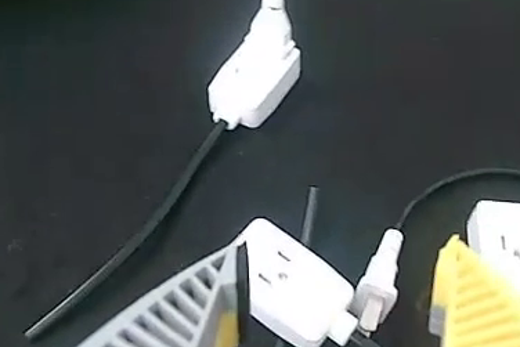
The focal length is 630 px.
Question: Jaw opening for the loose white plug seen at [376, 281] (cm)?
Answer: 1.3 centimeters

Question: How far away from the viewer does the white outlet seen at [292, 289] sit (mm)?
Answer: 235 millimeters

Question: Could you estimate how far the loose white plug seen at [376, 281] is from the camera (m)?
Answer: 0.241 meters

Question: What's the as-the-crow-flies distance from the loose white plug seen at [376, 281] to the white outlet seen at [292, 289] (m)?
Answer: 0.033 meters

